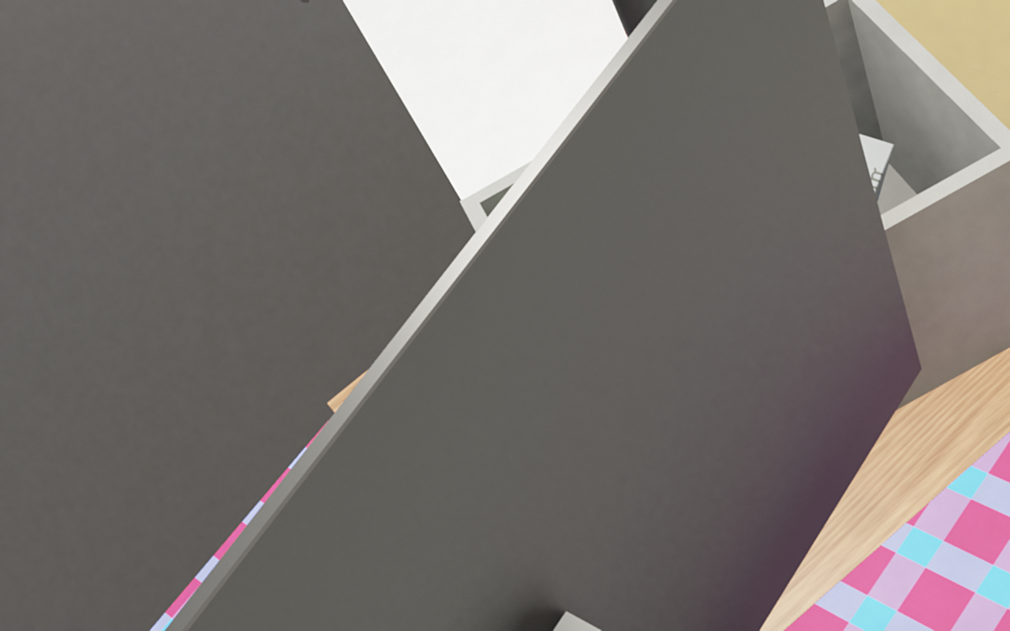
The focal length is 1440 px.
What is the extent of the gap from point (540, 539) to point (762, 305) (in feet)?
0.543

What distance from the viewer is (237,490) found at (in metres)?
1.515

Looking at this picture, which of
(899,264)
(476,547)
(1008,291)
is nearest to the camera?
(476,547)

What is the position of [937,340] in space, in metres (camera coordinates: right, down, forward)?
(0.273, 0.016, 0.907)

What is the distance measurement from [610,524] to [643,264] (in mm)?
120

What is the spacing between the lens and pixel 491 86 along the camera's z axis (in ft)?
8.418

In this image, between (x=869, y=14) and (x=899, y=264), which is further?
(x=869, y=14)

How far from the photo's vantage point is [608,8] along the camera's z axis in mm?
2577

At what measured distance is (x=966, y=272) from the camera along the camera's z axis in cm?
87.1

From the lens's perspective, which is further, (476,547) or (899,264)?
(899,264)

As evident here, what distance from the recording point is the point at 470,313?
0.512 metres

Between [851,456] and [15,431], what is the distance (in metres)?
0.801

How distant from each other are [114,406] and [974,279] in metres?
0.823

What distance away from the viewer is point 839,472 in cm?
79.7

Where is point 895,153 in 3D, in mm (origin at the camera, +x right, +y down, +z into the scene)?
(282, -117, 1035)

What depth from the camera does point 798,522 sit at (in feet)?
2.545

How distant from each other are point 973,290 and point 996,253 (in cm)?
2.9

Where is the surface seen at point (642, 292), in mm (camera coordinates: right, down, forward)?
(57, -10, 592)

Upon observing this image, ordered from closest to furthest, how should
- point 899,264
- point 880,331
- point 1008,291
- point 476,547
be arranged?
point 476,547, point 880,331, point 899,264, point 1008,291

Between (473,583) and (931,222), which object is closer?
(473,583)

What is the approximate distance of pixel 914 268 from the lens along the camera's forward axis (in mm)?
852

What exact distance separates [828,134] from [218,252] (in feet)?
2.742

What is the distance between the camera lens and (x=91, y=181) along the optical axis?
1260mm
